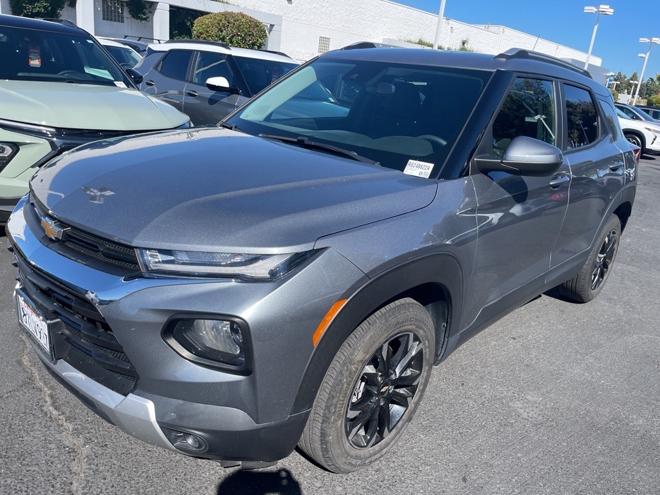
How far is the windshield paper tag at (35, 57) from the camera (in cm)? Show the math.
Edge pixels: (35, 46), (34, 67)
Real size ≈ 20.5 cm
Size in pixels = √((35 - 34)² + (67 - 46)²) = 21 px
Focal length ≈ 570 px
Distance from the camera = focal length × real size / size in pixels = 570 × 20.5 / 21 = 556.4 cm
